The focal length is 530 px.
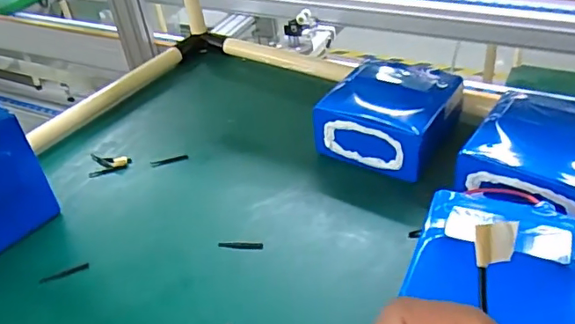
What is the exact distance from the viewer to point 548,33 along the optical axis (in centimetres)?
123.7

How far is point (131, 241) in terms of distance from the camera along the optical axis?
1.998 feet

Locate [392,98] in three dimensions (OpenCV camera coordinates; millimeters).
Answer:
(125, -76, 637)

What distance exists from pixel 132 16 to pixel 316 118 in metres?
0.71

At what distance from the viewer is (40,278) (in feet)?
1.93

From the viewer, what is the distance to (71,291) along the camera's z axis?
56.2 centimetres

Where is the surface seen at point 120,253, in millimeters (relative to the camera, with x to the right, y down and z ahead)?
(-187, 102, 597)

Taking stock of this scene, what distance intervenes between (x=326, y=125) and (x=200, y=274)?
0.759ft

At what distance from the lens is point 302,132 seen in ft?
2.37

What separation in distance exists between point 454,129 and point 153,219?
38.8 cm

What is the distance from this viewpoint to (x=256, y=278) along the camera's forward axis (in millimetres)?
550

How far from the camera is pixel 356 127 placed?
63.1cm

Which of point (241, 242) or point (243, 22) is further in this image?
point (243, 22)

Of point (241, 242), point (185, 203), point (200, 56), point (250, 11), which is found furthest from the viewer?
point (250, 11)

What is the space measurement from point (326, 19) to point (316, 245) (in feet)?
3.67

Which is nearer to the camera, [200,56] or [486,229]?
[486,229]

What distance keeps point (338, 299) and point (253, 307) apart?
8.5 centimetres

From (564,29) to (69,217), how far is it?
3.647 ft

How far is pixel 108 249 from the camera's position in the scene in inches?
23.77

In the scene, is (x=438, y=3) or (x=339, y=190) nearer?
(x=339, y=190)

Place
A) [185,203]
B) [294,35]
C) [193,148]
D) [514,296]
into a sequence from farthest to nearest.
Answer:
[294,35] > [193,148] > [185,203] > [514,296]

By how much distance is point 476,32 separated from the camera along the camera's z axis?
138.2 centimetres

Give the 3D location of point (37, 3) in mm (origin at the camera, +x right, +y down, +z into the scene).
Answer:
(-837, -528, 1786)
